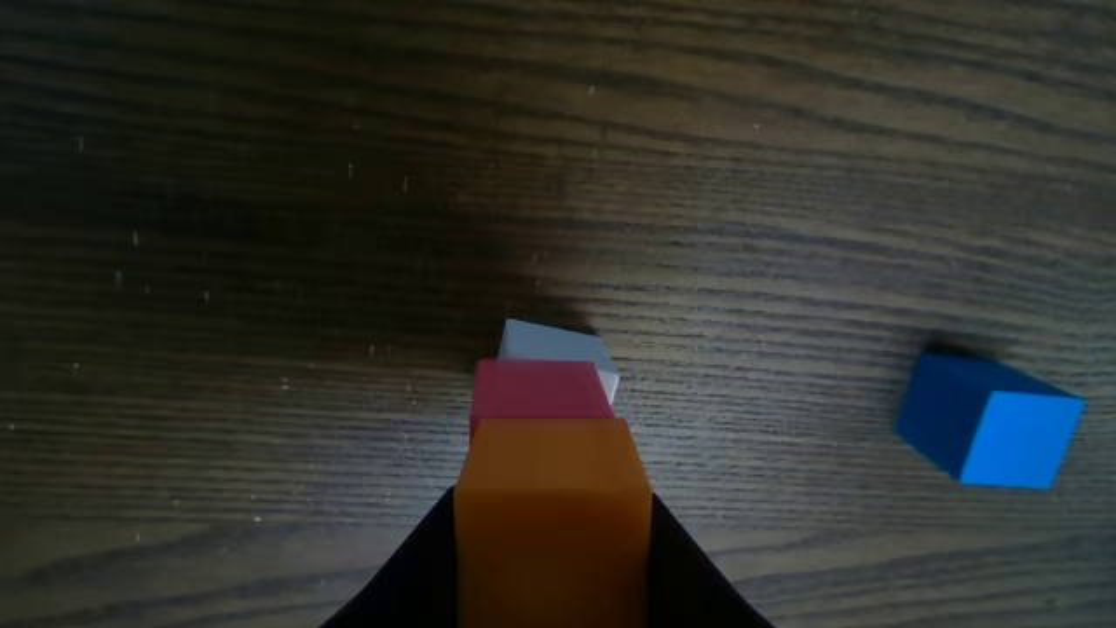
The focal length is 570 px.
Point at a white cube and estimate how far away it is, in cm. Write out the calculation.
Position in the image: (562, 342)
Edge pixels: (504, 330), (618, 373)
Apparent span = √((618 − 504)² + (373 − 330)²) = 122 px
Real span ≈ 3.1 cm
Depth = focal length × real span ÷ apparent span = 570 × 3.1 ÷ 122 = 14.5 cm
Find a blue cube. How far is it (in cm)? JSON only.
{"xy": [989, 416], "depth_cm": 13.8}
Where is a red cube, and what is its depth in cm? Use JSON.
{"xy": [541, 391], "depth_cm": 11.1}
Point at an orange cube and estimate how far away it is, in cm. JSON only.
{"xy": [553, 506], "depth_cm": 7.8}
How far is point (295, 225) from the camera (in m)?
0.137
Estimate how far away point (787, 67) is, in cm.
13.6
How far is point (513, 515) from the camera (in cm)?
7.8
